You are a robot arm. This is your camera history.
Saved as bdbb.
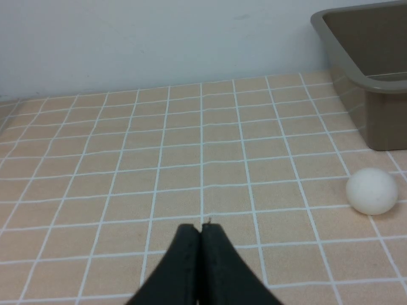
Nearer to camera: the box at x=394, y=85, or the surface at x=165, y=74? the box at x=394, y=85
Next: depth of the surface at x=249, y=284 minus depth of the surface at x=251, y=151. roughly -348 mm
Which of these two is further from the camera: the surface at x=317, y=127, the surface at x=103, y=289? the surface at x=317, y=127
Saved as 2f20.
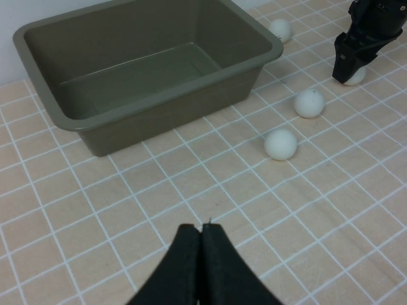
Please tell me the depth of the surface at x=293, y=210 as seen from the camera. roughly 451 mm
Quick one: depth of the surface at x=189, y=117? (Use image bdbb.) roughly 504 mm
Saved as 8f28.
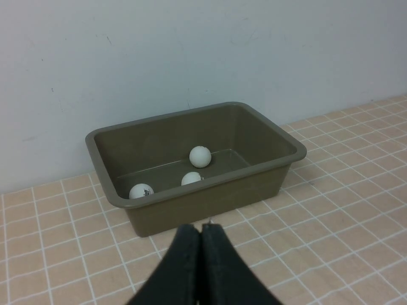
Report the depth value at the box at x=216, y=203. roughly 570 mm
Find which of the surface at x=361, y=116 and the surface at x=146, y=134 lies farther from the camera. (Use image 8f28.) the surface at x=361, y=116
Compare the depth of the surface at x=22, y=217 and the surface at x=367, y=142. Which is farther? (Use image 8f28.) the surface at x=367, y=142
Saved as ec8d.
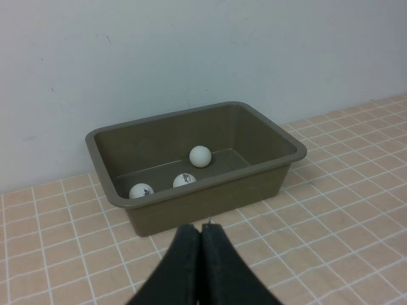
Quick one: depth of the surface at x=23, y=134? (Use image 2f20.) roughly 513 mm
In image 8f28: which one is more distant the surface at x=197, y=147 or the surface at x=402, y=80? the surface at x=402, y=80
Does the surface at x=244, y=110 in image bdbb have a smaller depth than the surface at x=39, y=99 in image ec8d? yes
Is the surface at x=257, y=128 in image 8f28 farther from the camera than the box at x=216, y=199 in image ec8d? yes
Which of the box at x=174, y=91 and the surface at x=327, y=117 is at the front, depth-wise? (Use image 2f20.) the box at x=174, y=91
